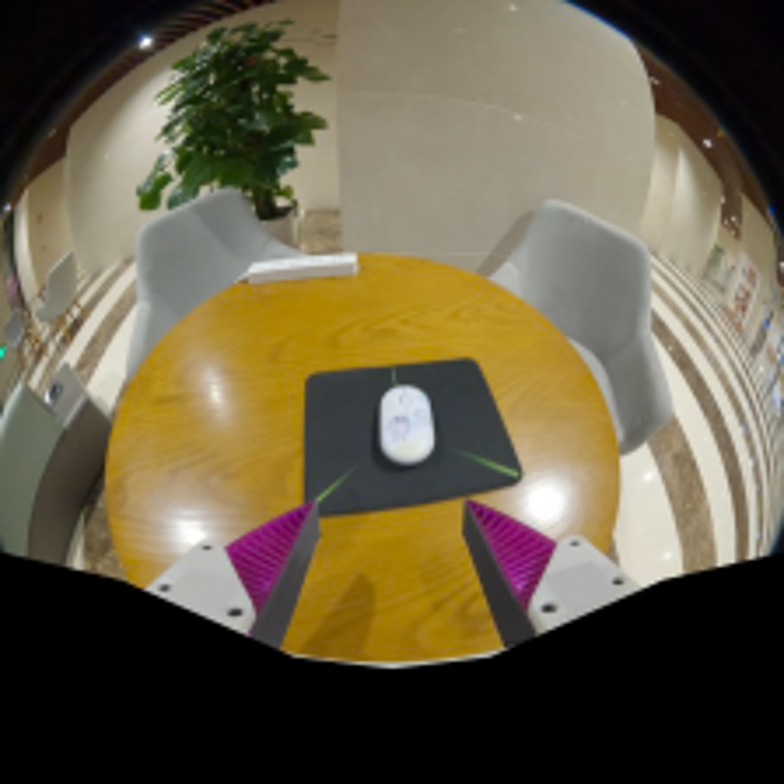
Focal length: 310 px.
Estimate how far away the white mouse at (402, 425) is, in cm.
33.9
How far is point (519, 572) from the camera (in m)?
0.086
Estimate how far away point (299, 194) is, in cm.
280.6
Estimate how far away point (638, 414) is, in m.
0.661
